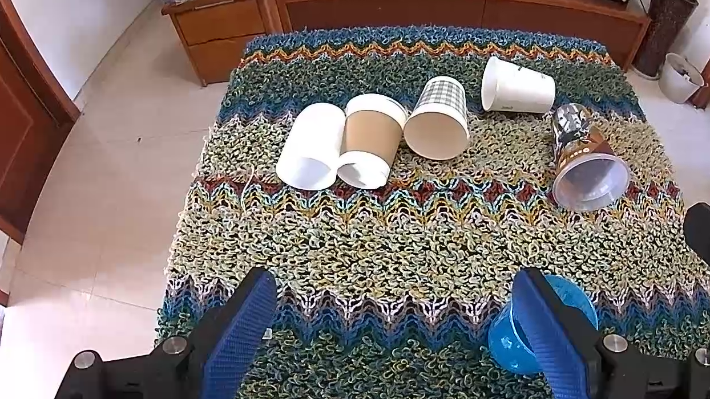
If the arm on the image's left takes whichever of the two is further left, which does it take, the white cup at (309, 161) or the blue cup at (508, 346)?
the white cup
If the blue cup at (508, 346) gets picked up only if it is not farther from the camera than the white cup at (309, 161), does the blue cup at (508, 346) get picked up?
yes
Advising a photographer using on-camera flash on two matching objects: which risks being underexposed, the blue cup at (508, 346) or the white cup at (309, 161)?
the white cup
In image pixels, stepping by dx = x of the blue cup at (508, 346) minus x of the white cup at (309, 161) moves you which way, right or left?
right
